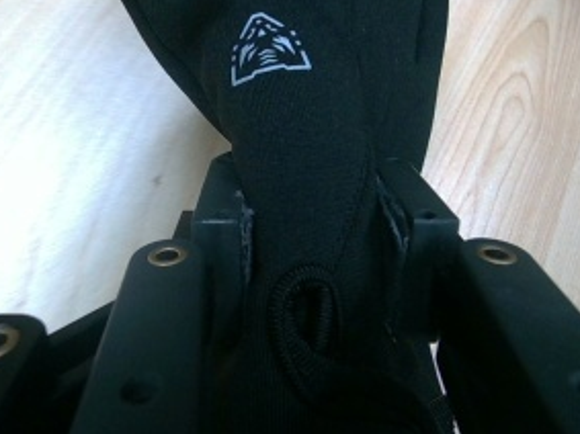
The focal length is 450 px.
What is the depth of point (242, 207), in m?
0.088
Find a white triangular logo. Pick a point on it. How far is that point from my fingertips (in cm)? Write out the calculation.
Where the fingertips would meet: at (314, 200), depth ≈ 11.2 cm
White triangular logo: at (271, 46), depth ≈ 9.6 cm
Forward = object depth - fingertip depth = 9.6 - 11.2 = -1.6 cm
Right of the fingertips ≈ -1.1 cm
Down from the fingertips ≈ -3.4 cm
Distance = sqrt(forward^2 + right^2 + down^2) = sqrt((-1.6)^2 + (-1.1)^2 + (-3.4)^2) = 3.9 cm
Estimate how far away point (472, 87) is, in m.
0.206
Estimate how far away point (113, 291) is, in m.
0.157
